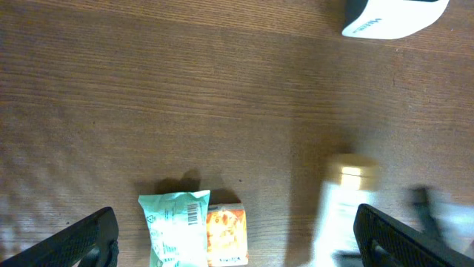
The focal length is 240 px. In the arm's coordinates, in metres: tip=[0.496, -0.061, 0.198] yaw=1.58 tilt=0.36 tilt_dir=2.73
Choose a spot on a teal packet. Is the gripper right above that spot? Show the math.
Teal packet: at (175, 211)
Spot straight below the gripper: (212, 139)
Gap right in the image ≈ -0.044 m
Gap up in the image ≈ -0.077 m
Image right, in the arm's axes = (cos(yaw), sin(yaw)) = (cos(1.58), sin(1.58)) = (-0.009, 1.000)
Image up, in the arm's axes = (-sin(yaw), cos(yaw)) = (-1.000, -0.009)
Move = gap right × image right + gap up × image up = -0.044 × (-0.009, 1.000) + (-0.077) × (-1.000, -0.009) = (0.077, -0.043) m
Goal = tip + move = (0.496, -0.061) + (0.077, -0.043) = (0.573, -0.104) m
Distance to move = √(0.077² + (-0.043)²) = 0.088 m
Lined up (within 0.02 m)? 0.088 ≥ 0.02, so no
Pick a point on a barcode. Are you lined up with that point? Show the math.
Barcode: at (193, 206)
Spot straight below the gripper: (212, 139)
Gap right in the image ≈ -0.024 m
Gap up in the image ≈ -0.074 m
Image right, in the arm's axes = (cos(yaw), sin(yaw)) = (cos(1.58), sin(1.58)) = (-0.009, 1.000)
Image up, in the arm's axes = (-sin(yaw), cos(yaw)) = (-1.000, -0.009)
Move = gap right × image right + gap up × image up = -0.024 × (-0.009, 1.000) + (-0.074) × (-1.000, -0.009) = (0.074, -0.023) m
Goal = tip + move = (0.496, -0.061) + (0.074, -0.023) = (0.570, -0.084) m
Distance to move = √(0.074² + (-0.023)²) = 0.077 m
Lined up (within 0.02 m)? 0.077 ≥ 0.02, so no
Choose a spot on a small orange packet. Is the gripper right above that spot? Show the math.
Small orange packet: at (227, 251)
Spot straight below the gripper: (212, 139)
Gap right in the image ≈ 0.017 m
Gap up in the image ≈ -0.136 m
Image right, in the arm's axes = (cos(yaw), sin(yaw)) = (cos(1.58), sin(1.58)) = (-0.009, 1.000)
Image up, in the arm's axes = (-sin(yaw), cos(yaw)) = (-1.000, -0.009)
Move = gap right × image right + gap up × image up = 0.017 × (-0.009, 1.000) + (-0.136) × (-1.000, -0.009) = (0.136, 0.018) m
Goal = tip + move = (0.496, -0.061) + (0.136, 0.018) = (0.632, -0.043) m
Distance to move = √(0.136² + 0.018²) = 0.137 m
Lined up (within 0.02 m)? 0.137 ≥ 0.02, so no
